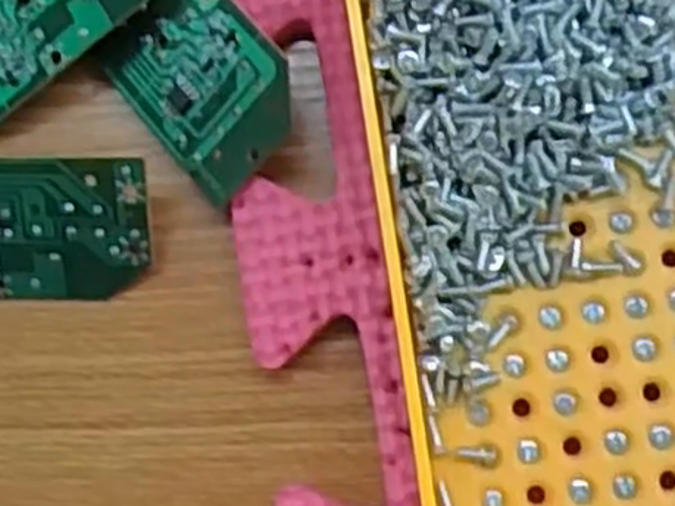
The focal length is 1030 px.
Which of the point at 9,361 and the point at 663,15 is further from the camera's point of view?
the point at 9,361

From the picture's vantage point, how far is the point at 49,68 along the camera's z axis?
190 mm

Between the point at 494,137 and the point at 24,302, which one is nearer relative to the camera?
the point at 494,137

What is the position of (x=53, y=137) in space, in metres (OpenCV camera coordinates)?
(-0.057, -0.023, 0.202)

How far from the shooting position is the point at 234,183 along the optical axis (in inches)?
7.39

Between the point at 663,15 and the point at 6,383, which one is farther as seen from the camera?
the point at 6,383

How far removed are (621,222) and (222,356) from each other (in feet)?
0.249

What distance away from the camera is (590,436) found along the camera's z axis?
0.565 feet

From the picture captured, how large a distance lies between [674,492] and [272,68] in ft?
0.320

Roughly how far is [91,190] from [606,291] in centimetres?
9.1

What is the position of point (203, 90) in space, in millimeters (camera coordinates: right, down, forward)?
(-25, -30, 188)

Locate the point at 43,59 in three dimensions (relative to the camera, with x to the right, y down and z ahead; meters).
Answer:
(-0.056, -0.037, 0.191)

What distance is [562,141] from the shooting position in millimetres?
171

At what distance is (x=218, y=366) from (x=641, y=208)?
3.19 inches

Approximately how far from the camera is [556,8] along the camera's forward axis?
0.166m

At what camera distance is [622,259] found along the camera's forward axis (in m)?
0.173

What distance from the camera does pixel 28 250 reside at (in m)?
0.191

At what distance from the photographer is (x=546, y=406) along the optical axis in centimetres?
17.3

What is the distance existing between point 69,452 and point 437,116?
94 mm

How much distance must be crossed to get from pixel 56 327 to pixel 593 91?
0.107 metres

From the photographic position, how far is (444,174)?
169 millimetres
